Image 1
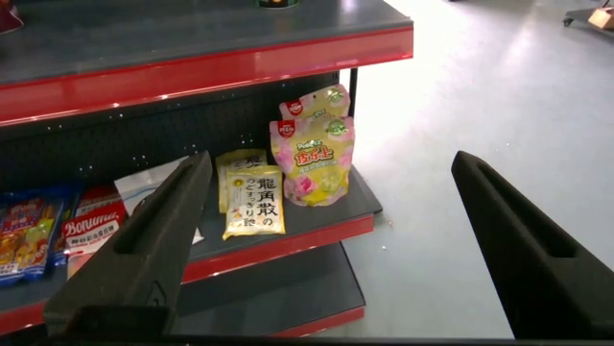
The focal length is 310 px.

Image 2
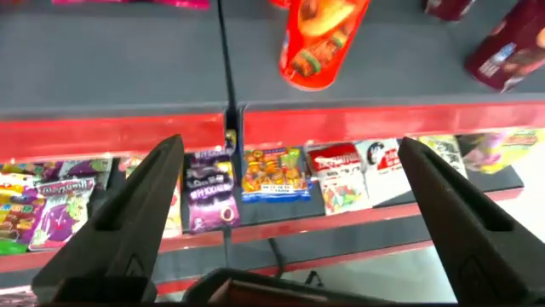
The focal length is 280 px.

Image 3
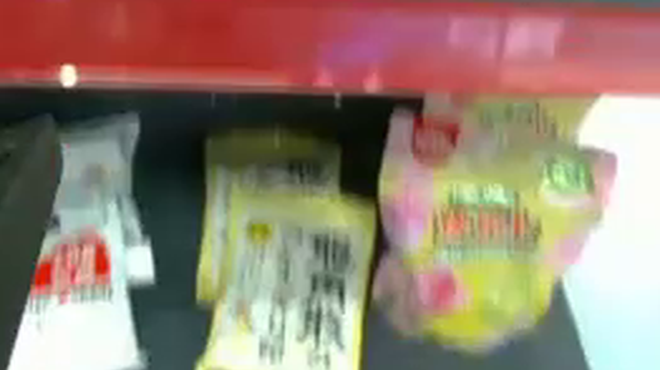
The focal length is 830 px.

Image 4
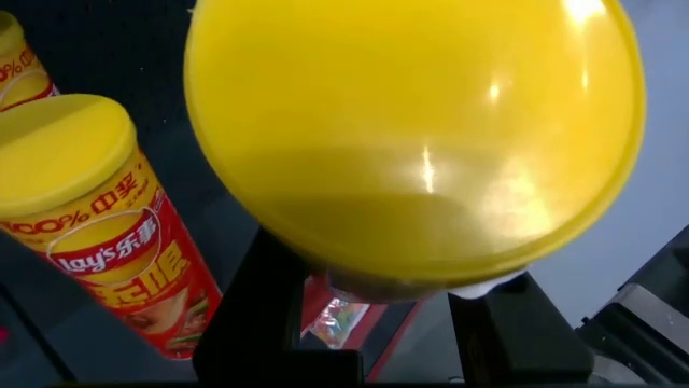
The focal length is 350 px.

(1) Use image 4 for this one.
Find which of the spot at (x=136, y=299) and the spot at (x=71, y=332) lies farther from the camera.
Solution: the spot at (x=71, y=332)
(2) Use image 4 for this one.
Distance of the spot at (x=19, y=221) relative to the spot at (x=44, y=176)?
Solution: about 2 centimetres
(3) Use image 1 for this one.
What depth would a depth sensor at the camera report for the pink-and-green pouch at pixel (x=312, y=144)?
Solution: about 65 centimetres
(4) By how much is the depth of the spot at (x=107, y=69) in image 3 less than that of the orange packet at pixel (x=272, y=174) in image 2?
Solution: 33 centimetres
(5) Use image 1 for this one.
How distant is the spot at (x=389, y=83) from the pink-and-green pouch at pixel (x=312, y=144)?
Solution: about 174 centimetres
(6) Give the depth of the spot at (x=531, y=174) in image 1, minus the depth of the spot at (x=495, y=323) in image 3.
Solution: 95 centimetres
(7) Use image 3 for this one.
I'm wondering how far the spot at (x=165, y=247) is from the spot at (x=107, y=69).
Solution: about 44 centimetres
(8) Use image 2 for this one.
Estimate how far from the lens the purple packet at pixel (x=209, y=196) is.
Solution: about 63 centimetres
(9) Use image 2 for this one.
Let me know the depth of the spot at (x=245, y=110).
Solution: about 26 centimetres
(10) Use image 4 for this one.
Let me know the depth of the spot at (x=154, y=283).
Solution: about 18 centimetres
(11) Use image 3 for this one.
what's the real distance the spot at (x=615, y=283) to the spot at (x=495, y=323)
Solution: about 93 centimetres
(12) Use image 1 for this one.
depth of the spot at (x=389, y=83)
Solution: about 220 centimetres
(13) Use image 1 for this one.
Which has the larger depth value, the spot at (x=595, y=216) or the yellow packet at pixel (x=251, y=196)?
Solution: the spot at (x=595, y=216)
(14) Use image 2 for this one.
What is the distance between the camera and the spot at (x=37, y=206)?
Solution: about 57 centimetres
